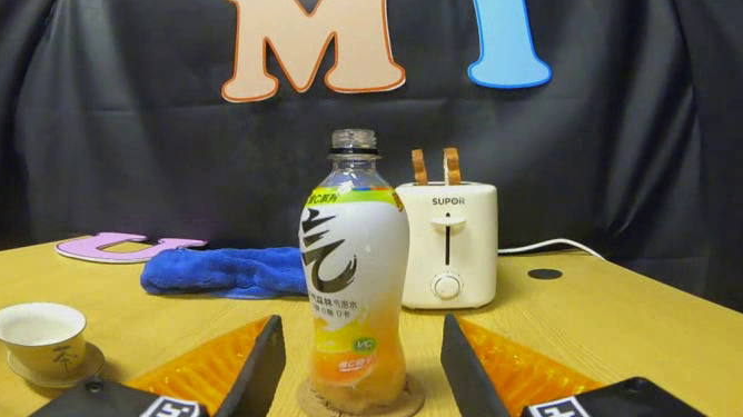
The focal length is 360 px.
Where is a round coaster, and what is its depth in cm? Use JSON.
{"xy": [383, 416], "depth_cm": 19.4}
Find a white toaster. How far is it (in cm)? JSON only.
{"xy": [452, 210], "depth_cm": 41.5}
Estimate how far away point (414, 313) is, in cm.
42.7
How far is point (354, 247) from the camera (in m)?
0.178
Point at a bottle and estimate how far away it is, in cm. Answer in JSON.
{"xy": [353, 232], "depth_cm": 17.9}
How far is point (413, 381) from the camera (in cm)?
25.2
